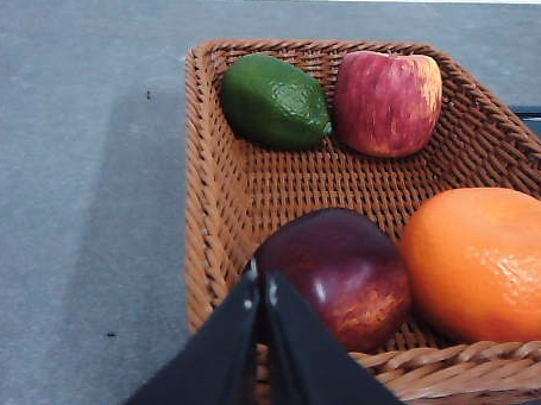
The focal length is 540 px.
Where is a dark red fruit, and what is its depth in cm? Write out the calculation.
Pixel: (341, 273)
Opposite edges: (291, 222), (399, 322)
Apparent size = √((399 - 291)² + (322 - 222)²) = 147 px
Physical size ≈ 5.7 cm
Distance = focal length × physical size / apparent size = 540 × 5.7 / 147 = 20.9 cm
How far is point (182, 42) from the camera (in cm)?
57.0
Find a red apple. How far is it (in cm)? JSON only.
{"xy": [385, 102], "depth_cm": 33.5}
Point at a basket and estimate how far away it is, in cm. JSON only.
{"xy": [211, 220], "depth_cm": 22.4}
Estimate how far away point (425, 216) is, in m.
0.242
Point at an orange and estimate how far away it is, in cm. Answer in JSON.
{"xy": [492, 263], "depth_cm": 21.2}
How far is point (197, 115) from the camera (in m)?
0.302
